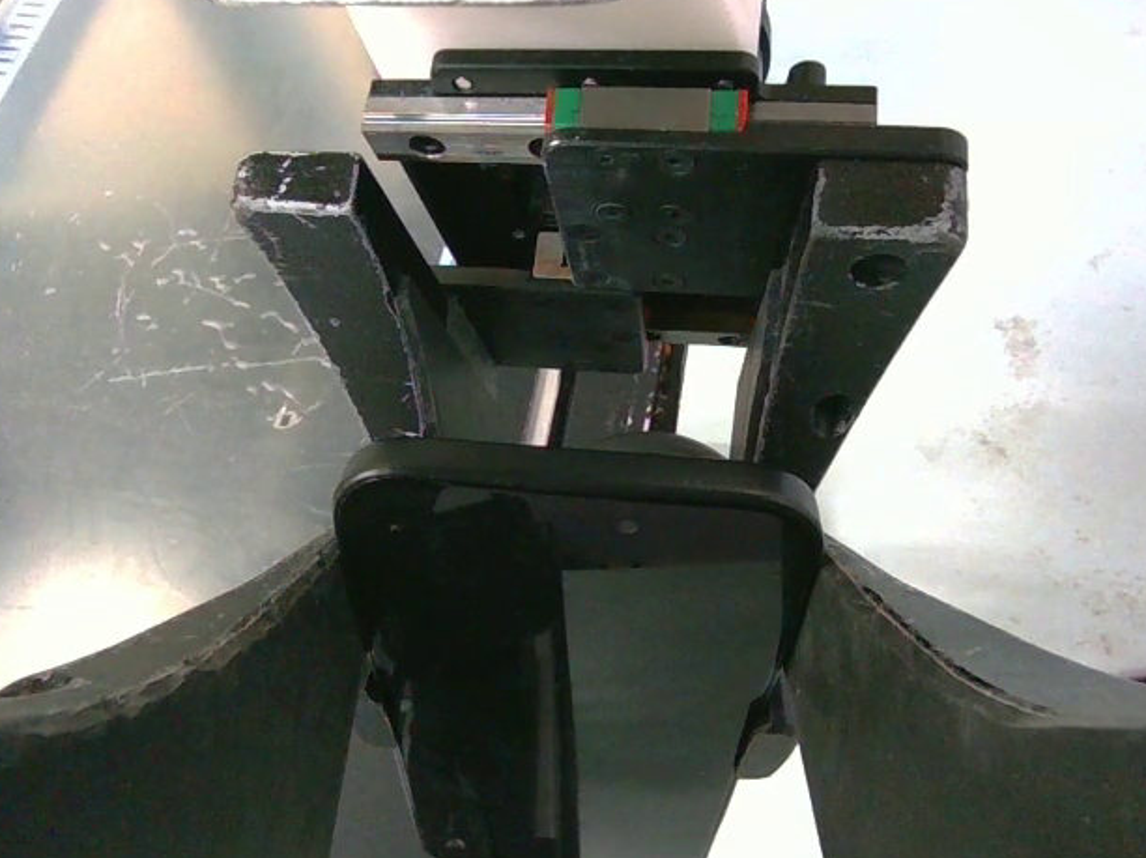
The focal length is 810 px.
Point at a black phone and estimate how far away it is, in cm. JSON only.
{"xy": [584, 580], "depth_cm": 11.8}
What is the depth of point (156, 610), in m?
0.385
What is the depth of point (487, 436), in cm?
18.4
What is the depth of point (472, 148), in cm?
13.2
